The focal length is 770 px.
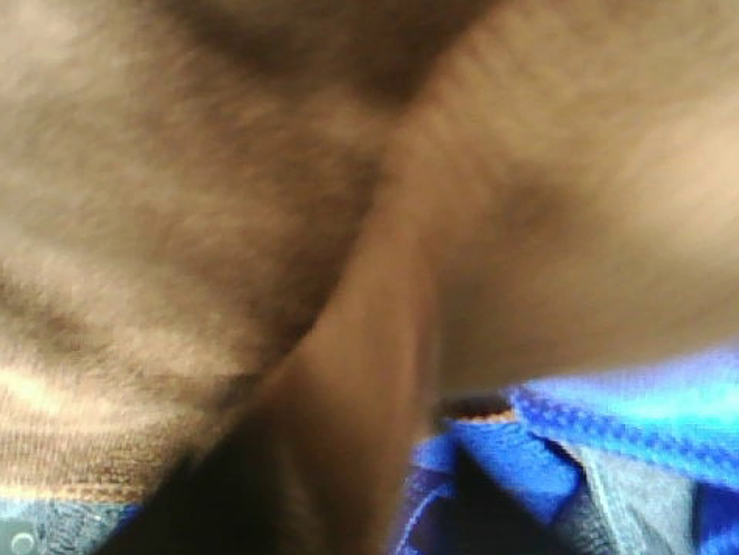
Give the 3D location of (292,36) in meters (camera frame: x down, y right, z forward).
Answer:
(-0.032, -0.010, 0.101)

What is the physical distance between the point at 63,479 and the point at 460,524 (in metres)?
0.094

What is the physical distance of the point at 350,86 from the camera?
10.5 centimetres

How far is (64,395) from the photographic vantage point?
13.6cm

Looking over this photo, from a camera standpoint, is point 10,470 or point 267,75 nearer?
point 267,75

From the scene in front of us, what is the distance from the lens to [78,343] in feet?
0.431

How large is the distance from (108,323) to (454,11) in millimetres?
77

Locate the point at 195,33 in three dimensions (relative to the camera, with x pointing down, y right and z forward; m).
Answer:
(-0.033, -0.023, 0.100)

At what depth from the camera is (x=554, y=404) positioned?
0.145m

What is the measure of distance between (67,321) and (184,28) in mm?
57

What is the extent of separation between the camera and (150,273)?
0.123 m

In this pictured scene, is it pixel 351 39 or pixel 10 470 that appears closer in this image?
pixel 351 39

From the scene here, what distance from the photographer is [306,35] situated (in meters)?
0.100

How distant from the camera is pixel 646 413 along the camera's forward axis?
0.454 feet

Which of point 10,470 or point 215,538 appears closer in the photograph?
point 215,538

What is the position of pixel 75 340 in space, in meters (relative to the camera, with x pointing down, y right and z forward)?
(0.011, -0.051, 0.131)

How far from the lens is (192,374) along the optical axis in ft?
0.453

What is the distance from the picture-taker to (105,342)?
132 millimetres

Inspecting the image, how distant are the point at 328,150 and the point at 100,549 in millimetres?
62

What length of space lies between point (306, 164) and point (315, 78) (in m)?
0.014
